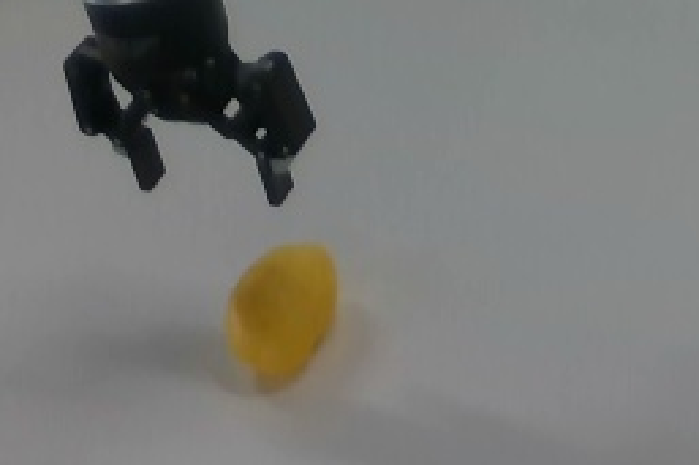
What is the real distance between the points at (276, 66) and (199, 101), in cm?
5.1
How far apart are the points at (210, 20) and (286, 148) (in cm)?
9.0
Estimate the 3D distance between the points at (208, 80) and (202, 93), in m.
0.012
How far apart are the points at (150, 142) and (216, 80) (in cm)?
10.7
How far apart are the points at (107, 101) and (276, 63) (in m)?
0.139
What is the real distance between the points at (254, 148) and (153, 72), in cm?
8.2
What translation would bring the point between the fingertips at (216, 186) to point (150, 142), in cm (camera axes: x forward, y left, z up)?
0.6, 4.3, 2.7
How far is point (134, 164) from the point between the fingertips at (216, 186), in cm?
5.2
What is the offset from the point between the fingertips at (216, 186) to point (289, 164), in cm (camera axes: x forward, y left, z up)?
-2.9, -5.1, 1.7
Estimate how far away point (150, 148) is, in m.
1.044
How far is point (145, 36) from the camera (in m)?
0.929
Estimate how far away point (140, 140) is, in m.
1.033
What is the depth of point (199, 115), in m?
0.978
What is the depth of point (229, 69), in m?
0.967
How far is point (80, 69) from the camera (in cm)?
99.5
